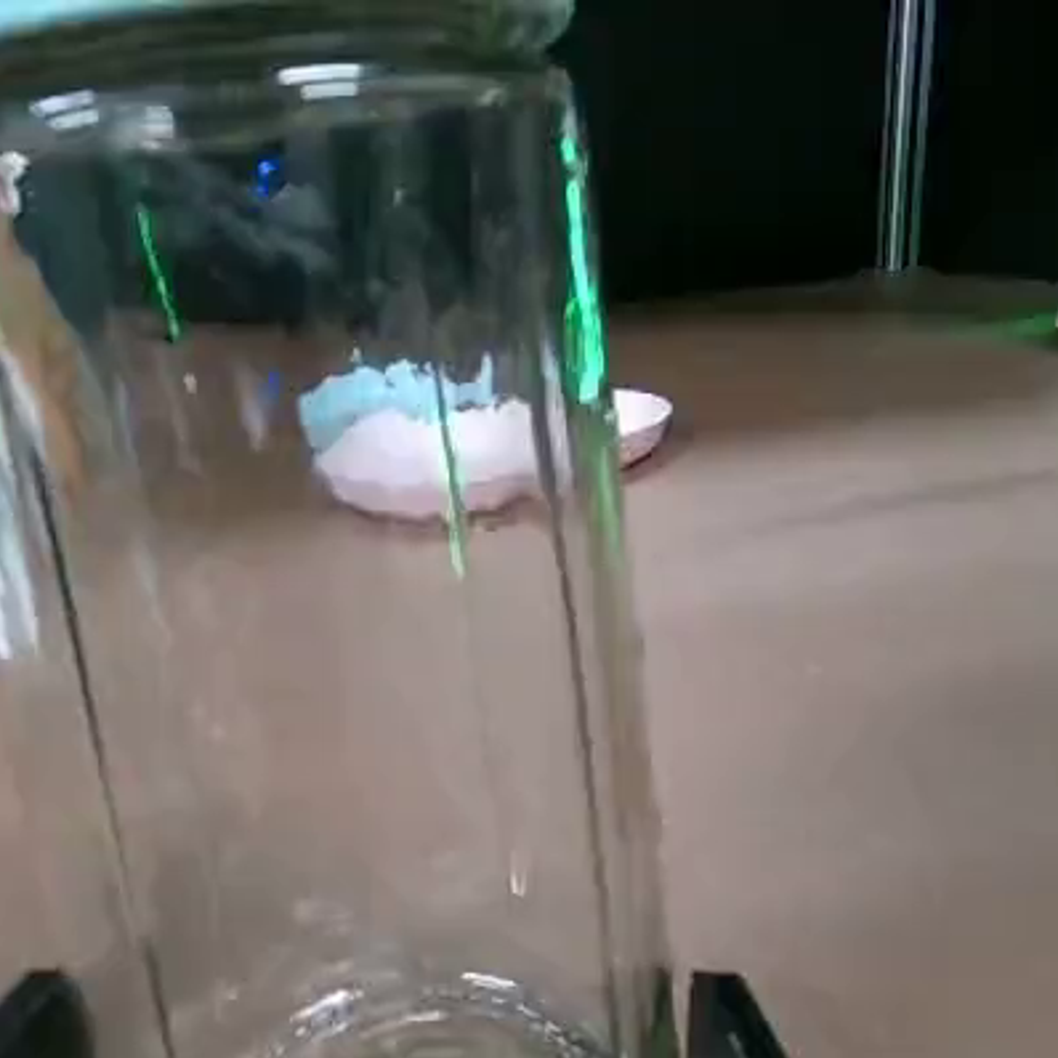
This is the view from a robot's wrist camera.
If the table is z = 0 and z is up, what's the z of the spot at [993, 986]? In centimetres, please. 0.0
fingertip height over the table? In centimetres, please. 3.3
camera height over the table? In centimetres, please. 14.1
